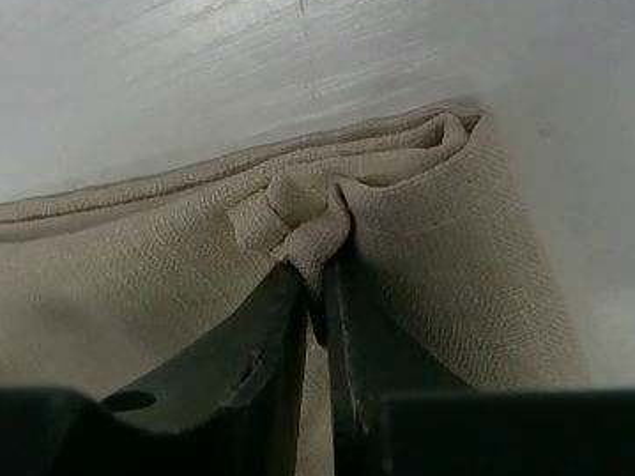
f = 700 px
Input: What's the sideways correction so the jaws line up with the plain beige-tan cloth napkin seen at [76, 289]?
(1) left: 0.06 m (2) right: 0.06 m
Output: (1) left: 0.06 m
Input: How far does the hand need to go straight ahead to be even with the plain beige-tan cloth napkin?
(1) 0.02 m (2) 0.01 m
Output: (2) 0.01 m
